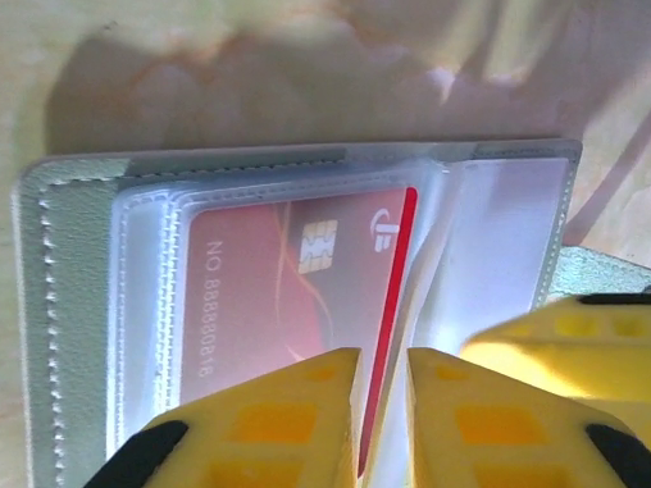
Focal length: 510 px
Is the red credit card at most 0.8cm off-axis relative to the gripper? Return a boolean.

False

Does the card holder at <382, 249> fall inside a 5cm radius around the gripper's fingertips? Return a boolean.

True

